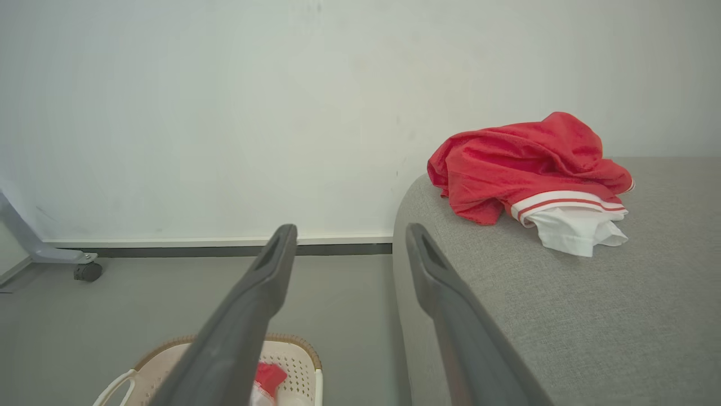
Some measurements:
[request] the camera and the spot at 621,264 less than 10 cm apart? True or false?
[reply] False
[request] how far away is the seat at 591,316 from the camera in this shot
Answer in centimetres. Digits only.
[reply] 22
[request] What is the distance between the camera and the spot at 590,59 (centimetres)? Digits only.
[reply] 51
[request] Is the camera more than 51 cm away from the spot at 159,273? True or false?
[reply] True
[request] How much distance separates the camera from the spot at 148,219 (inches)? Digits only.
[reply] 30
